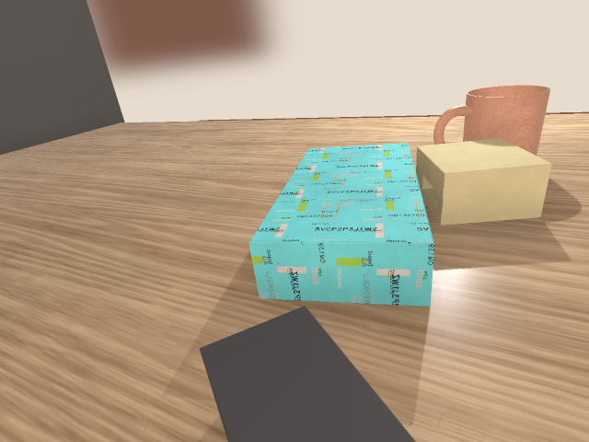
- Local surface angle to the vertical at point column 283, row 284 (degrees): 0°
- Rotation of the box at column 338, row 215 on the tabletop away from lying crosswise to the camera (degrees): 78°
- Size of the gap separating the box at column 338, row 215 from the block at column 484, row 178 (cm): 0.6 centimeters
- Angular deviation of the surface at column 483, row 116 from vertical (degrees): 1°
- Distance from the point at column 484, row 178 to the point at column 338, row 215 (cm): 12.4 centimeters
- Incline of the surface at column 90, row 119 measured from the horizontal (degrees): 90°
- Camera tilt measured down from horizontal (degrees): 26°
